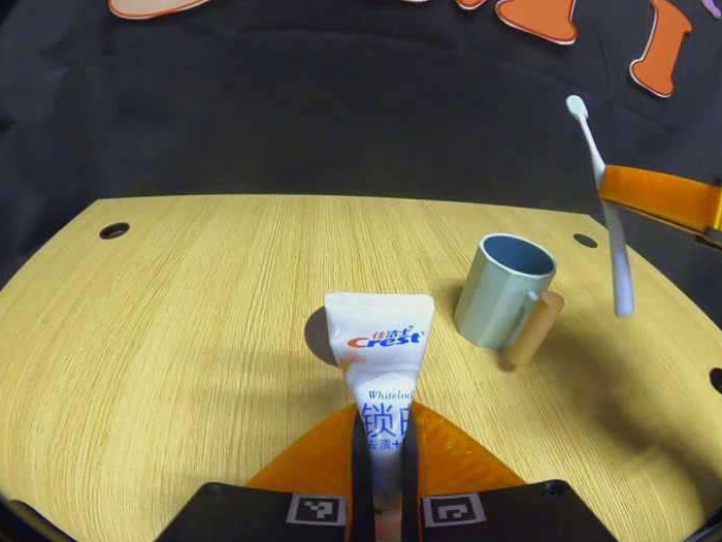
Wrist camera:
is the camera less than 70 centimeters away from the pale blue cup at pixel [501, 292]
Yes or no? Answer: yes
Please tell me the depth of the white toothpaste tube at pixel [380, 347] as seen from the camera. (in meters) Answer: Maybe 0.135 meters.
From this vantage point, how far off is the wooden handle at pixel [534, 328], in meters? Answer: I'd estimate 0.259 meters.
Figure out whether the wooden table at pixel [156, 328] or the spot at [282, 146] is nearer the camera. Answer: The wooden table at pixel [156, 328] is in front.
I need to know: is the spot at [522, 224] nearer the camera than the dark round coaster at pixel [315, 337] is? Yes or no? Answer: no
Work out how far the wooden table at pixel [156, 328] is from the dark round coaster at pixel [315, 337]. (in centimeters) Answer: The distance is about 17.5 centimeters.
